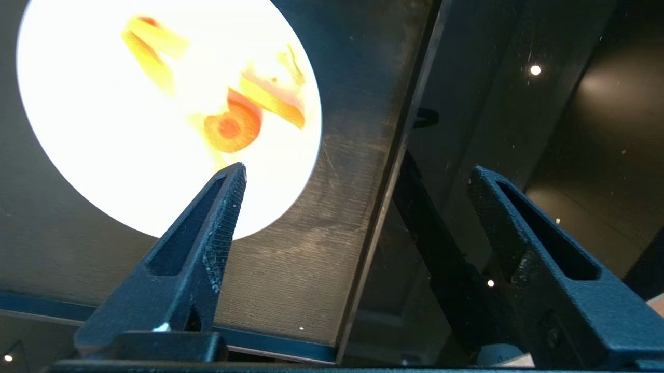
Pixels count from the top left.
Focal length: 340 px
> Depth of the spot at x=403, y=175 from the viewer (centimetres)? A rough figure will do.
19 centimetres
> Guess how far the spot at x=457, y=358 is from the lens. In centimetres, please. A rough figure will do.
25 centimetres
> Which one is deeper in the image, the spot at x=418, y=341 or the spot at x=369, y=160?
the spot at x=418, y=341
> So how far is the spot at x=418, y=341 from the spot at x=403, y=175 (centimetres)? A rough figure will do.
13 centimetres
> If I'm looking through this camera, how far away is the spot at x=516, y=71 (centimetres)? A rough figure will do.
17 centimetres
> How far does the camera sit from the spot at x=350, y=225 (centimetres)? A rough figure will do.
20 centimetres
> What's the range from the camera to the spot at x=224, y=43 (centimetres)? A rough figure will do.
15 centimetres
